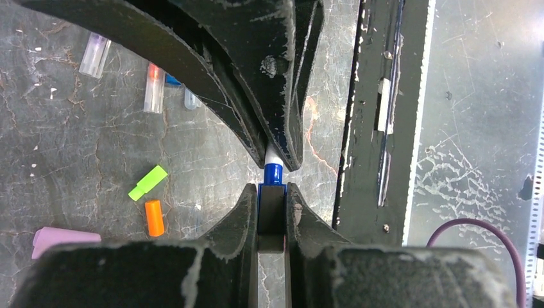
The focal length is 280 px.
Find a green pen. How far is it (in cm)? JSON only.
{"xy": [157, 173], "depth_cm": 23.9}
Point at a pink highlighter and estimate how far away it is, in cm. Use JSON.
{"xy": [50, 237], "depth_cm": 20.3}
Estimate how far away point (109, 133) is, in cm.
23.3
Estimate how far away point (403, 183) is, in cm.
38.0
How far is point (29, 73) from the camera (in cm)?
20.9
